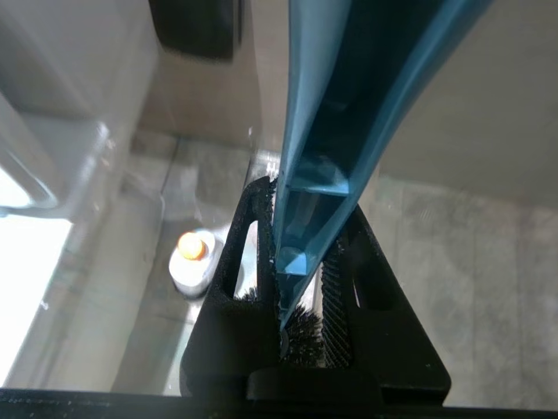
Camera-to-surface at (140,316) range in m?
0.686 m.
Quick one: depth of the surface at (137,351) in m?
0.655 m.
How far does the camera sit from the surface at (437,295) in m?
0.717 m.
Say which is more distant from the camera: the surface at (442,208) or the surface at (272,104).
The surface at (442,208).
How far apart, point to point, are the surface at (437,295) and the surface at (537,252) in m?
0.232 m.
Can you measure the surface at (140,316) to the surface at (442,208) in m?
0.641 m.
